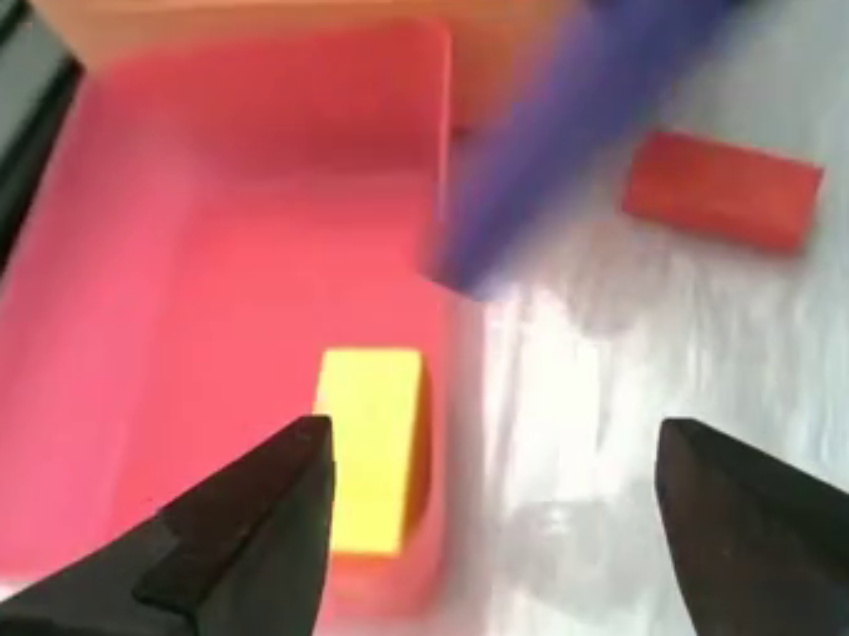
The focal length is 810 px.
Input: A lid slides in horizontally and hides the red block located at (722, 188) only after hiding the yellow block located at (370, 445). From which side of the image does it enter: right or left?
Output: left
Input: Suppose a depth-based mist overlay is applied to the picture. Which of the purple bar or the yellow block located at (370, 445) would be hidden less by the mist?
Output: the purple bar
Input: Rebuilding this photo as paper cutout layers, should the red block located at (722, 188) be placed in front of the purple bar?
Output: no
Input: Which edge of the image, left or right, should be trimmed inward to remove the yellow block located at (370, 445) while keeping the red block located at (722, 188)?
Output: left
